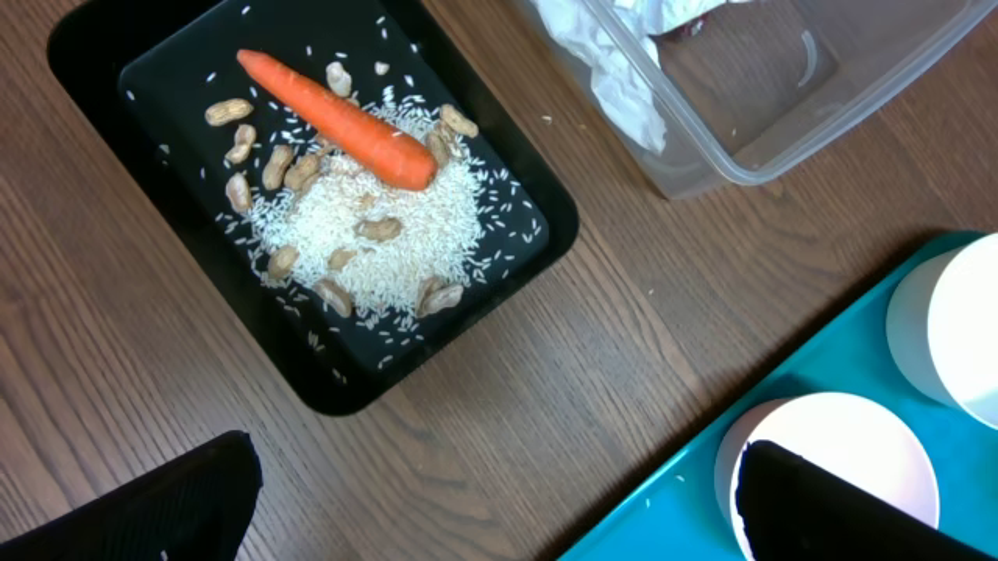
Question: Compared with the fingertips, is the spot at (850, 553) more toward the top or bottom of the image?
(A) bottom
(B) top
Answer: A

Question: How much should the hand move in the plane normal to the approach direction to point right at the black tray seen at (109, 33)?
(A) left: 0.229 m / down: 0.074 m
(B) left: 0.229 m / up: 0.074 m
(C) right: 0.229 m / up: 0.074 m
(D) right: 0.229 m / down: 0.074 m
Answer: B

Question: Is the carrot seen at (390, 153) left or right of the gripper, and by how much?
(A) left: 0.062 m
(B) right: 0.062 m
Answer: A

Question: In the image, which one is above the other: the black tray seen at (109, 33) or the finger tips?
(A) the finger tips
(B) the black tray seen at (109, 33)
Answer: B

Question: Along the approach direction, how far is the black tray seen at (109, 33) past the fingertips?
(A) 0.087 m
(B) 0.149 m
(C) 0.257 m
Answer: C

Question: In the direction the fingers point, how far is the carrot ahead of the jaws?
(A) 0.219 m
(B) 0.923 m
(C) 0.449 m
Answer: A

